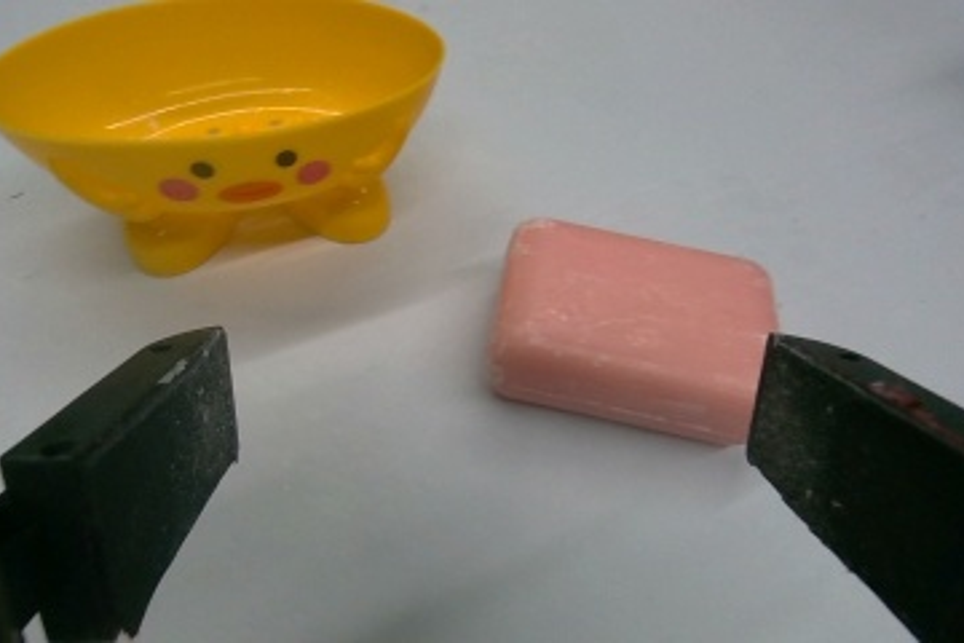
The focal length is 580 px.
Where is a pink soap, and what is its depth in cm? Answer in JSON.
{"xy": [630, 328], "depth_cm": 15.0}
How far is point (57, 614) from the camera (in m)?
0.062
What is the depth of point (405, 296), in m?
0.188
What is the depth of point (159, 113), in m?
0.191
